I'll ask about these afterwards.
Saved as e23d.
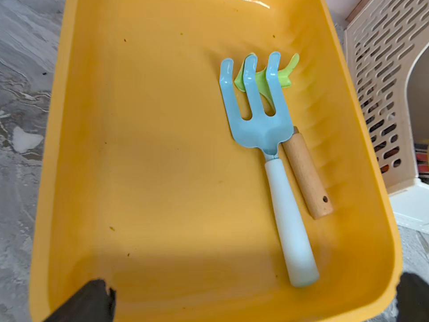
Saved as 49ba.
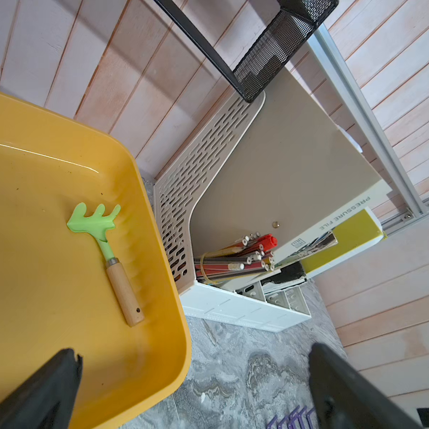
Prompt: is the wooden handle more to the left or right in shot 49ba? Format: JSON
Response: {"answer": "left"}

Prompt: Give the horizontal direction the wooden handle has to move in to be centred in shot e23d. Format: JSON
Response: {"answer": "left"}

